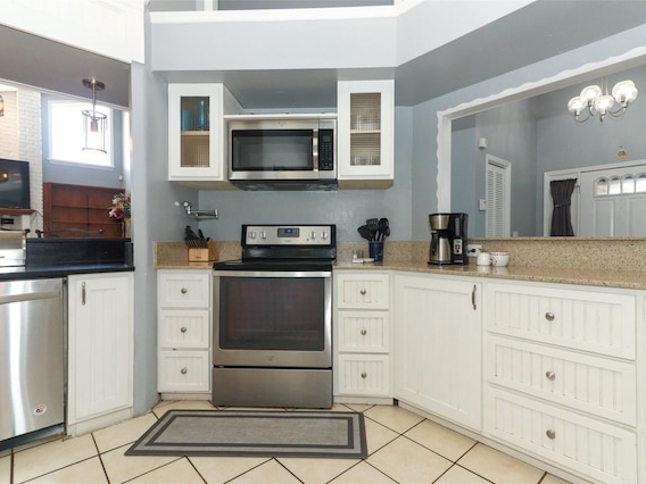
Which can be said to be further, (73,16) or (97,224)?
(97,224)

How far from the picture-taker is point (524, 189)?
10.5 ft

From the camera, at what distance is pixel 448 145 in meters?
2.35

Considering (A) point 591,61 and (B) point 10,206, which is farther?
(B) point 10,206

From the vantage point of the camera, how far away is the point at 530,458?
143 centimetres

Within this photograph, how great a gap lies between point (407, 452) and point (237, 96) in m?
2.65

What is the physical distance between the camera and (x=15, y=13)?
1649mm

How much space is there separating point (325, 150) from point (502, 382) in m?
1.76

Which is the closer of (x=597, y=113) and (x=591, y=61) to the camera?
(x=591, y=61)

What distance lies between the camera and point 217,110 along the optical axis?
223cm

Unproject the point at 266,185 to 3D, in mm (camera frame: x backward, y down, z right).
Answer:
(-2418, -448, -442)

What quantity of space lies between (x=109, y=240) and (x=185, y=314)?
26.1 inches

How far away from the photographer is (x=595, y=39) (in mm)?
1587

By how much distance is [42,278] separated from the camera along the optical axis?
1.63m

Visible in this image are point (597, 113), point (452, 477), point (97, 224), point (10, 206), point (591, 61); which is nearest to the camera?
point (452, 477)

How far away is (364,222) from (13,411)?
7.85 feet

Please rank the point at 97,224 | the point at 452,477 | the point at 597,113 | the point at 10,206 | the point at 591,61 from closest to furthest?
the point at 452,477 → the point at 591,61 → the point at 597,113 → the point at 10,206 → the point at 97,224

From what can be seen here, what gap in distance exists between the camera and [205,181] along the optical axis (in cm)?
227

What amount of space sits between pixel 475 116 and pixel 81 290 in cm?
335

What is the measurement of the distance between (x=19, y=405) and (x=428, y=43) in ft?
9.67

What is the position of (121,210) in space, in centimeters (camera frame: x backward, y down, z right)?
(-255, -26, -165)

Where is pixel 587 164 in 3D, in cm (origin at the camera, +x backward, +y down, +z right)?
(-282, -75, 256)

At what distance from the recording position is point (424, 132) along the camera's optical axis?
96.4 inches
